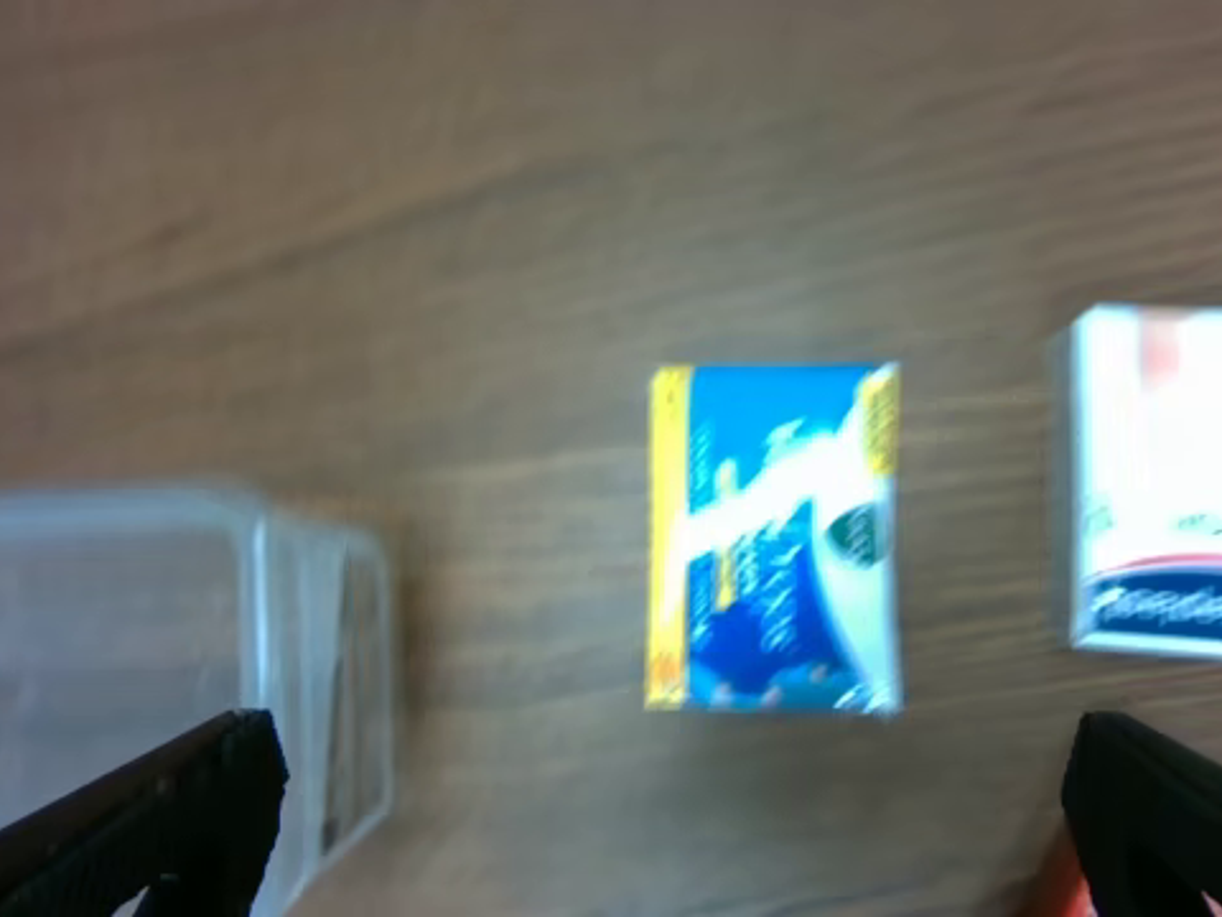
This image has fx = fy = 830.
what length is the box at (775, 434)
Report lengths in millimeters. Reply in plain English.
The actual length of the box at (775, 434) is close to 113 mm.
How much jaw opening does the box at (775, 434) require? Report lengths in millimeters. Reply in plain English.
The true width of the box at (775, 434) is 79 mm.
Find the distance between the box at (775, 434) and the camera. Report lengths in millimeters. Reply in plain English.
The distance from the camera to the box at (775, 434) is 278 mm.
